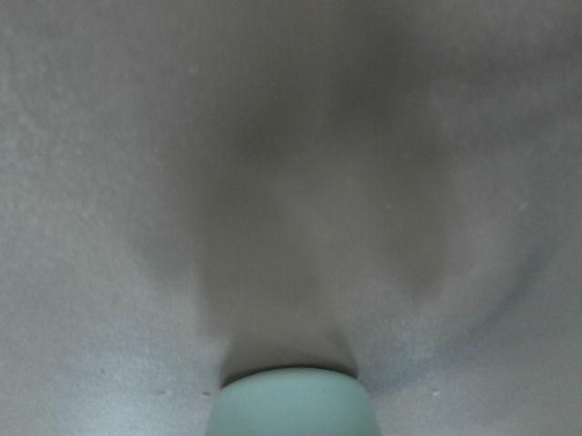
Which has more distance from the camera: the spot at pixel (85, 309) or the spot at pixel (459, 61)?
=> The spot at pixel (85, 309) lies farther out.
What is the depth value of the spot at pixel (522, 53), in centimeters?
=> Roughly 6.2 centimeters.
Estimate the distance from the camera to the spot at pixel (218, 414). Answer in centimeters.
=> That's 13.6 centimeters.
